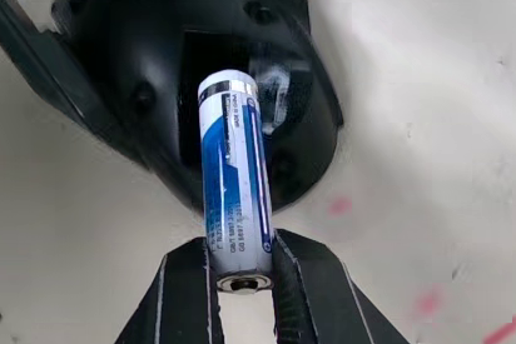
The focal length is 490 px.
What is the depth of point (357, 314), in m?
0.07
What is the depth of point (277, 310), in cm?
8.7
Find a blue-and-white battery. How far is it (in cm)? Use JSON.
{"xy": [234, 192], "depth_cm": 9.7}
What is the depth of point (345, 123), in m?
0.15
